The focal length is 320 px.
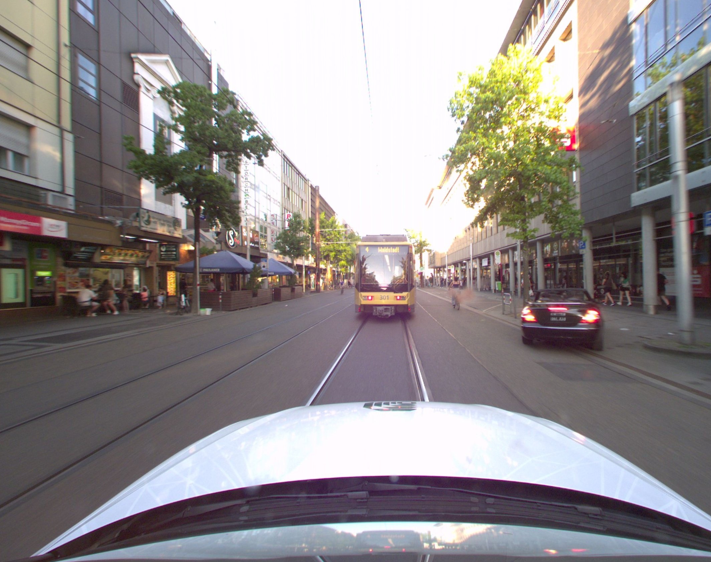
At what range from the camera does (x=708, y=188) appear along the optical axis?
8.85 metres

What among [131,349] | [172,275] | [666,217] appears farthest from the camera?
[172,275]

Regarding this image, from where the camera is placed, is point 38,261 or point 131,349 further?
point 38,261

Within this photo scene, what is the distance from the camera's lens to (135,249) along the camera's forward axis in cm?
1807

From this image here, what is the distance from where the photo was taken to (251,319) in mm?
13781

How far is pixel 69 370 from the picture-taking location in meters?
6.32

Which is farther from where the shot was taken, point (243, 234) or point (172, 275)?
point (243, 234)

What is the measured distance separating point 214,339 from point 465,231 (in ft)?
120

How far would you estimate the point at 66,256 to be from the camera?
1474 centimetres

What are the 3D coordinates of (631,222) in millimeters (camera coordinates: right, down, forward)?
(12937, -2691, 13935)

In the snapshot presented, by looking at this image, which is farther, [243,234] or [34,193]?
[243,234]

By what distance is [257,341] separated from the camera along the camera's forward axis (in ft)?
28.7

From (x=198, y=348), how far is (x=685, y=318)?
35.5 feet

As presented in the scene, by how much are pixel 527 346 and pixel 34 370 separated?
9.83m

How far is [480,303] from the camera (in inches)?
765

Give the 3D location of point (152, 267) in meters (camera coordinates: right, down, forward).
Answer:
(-11.24, -0.75, 19.40)

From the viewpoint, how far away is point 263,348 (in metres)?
7.74

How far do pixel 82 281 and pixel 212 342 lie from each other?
10.7m

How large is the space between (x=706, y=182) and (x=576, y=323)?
705 centimetres

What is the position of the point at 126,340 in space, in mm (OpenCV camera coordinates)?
(-6203, 1592, 9561)

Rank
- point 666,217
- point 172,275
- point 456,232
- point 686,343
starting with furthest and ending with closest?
point 456,232 → point 172,275 → point 666,217 → point 686,343

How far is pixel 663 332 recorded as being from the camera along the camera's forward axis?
26.1 feet

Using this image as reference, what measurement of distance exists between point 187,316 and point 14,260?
228 inches
